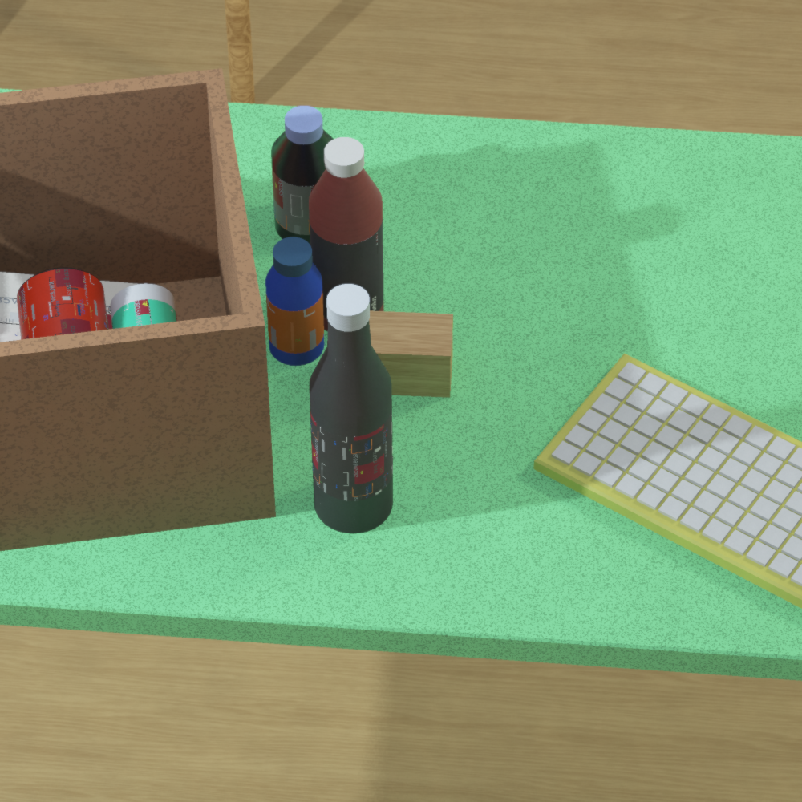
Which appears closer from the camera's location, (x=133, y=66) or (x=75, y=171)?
(x=75, y=171)

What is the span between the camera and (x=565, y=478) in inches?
96.85

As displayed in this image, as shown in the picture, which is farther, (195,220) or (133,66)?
(133,66)

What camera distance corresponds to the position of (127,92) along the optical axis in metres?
2.43

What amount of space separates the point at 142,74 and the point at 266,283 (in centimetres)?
144.1

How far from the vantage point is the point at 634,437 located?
97.54 inches

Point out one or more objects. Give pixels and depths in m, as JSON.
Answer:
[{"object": "block", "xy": [415, 350], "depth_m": 2.491}]

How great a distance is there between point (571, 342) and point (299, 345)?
21.6 cm

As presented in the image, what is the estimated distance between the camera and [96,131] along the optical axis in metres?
2.46

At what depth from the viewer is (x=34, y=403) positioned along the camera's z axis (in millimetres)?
2309

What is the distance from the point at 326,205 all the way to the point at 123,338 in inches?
10.11

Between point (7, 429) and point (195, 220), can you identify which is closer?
point (7, 429)

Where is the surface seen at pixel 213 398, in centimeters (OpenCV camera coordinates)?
(-13.5, -0.1, 233.5)

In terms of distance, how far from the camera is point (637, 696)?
3.31 metres

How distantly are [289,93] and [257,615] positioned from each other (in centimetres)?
156.8

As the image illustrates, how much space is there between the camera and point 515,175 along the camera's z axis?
267.8 centimetres

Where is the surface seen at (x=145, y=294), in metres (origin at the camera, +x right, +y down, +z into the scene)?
(-0.191, -0.080, 2.433)

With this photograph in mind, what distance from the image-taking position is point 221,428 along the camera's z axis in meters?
2.36
